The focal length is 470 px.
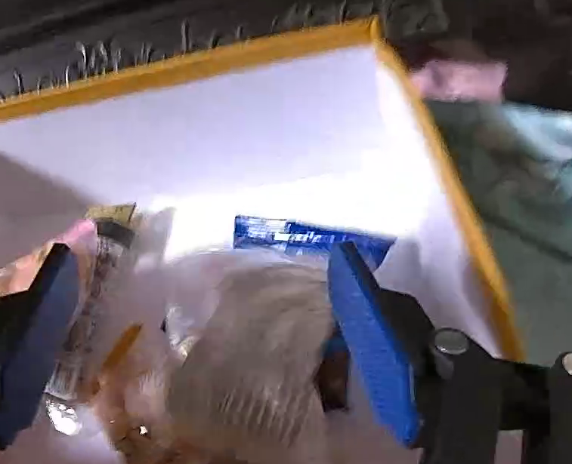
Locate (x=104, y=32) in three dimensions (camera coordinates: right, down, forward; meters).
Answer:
(-0.149, -0.163, 0.337)

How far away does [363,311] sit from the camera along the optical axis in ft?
0.340

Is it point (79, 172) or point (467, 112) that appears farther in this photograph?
point (79, 172)

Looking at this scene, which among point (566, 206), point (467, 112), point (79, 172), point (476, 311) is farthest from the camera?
point (79, 172)

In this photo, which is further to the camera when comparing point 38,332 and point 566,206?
point 566,206

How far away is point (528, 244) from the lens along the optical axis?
268 millimetres

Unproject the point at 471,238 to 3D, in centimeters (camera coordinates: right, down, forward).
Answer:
(6.1, 0.4, 14.5)

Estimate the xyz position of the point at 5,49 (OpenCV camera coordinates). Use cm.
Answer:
(-25.0, -15.6, 33.7)

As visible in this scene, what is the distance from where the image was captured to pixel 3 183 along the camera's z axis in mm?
319

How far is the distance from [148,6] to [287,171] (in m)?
0.178

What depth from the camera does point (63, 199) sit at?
334mm

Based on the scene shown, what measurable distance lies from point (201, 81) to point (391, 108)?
110 mm

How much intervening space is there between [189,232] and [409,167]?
0.520 feet

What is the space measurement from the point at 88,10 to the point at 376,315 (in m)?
0.352

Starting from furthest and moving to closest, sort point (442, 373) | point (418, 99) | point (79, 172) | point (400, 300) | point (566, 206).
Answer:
point (79, 172) → point (566, 206) → point (418, 99) → point (400, 300) → point (442, 373)

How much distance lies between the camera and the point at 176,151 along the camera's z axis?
0.977 feet

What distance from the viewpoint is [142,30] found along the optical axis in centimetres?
33.7

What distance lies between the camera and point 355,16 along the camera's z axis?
13.13 inches

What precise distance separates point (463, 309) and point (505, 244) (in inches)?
5.07

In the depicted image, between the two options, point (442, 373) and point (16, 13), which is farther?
point (16, 13)

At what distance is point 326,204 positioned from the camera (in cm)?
31.3

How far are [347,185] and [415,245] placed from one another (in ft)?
0.259

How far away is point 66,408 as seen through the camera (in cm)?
24.0
